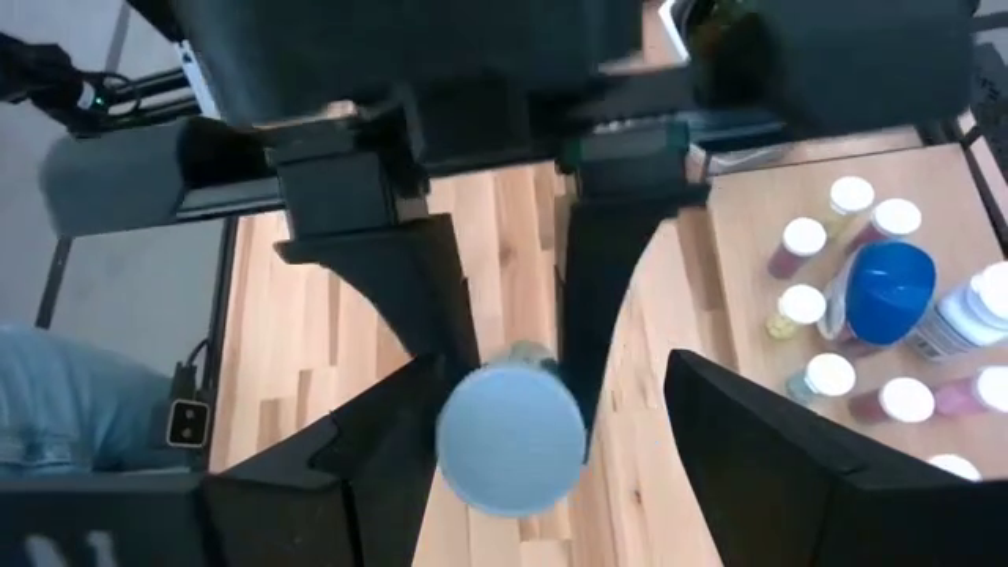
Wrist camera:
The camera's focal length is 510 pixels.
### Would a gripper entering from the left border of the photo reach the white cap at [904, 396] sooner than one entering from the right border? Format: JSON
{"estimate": "no"}

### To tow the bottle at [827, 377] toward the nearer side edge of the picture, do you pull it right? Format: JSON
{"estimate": "yes"}

